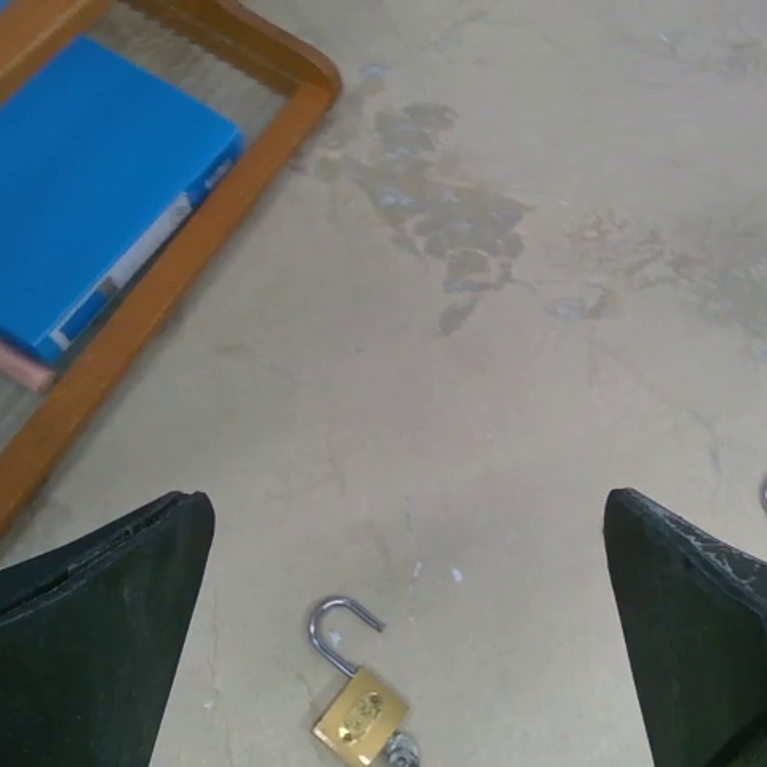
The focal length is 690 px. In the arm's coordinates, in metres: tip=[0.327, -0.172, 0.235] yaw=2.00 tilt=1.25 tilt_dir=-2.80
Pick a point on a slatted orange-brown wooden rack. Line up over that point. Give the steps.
Slatted orange-brown wooden rack: pixel (144, 296)
Where the gripper would land: (310, 608)
Error right in the picture ~ -0.098 m
Error up in the picture ~ 0.147 m
Picture right, in the arm's axes = (cos(yaw), sin(yaw)) = (cos(2.00), sin(2.00)) = (-0.416, 0.909)
Picture up, in the arm's axes = (-sin(yaw), cos(yaw)) = (-0.909, -0.416)
Move = error right * picture right + error up * picture up = -0.098 * (-0.416, 0.909) + 0.147 * (-0.909, -0.416) = (-0.093, -0.150) m
New position = tip + move = (0.327, -0.172) + (-0.093, -0.150) = (0.234, -0.322) m
Distance to move = sqrt((-0.093)**2 + (-0.150)**2) = 0.176 m
Lined up before moving (within 0.02 m)? 0.176 >= 0.02, so no
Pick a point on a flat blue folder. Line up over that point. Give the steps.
Flat blue folder: pixel (40, 192)
Where the gripper would land: (310, 608)
Error right in the picture ~ -0.151 m
Error up in the picture ~ 0.188 m
Picture right, in the arm's axes = (cos(yaw), sin(yaw)) = (cos(2.00), sin(2.00)) = (-0.416, 0.909)
Picture up, in the arm's axes = (-sin(yaw), cos(yaw)) = (-0.909, -0.416)
Move = error right * picture right + error up * picture up = -0.151 * (-0.416, 0.909) + 0.188 * (-0.909, -0.416) = (-0.108, -0.215) m
New position = tip + move = (0.327, -0.172) + (-0.108, -0.215) = (0.219, -0.387) m
Distance to move = sqrt((-0.108)**2 + (-0.215)**2) = 0.241 m
Lined up before moving (within 0.02 m)? 0.241 >= 0.02, so no
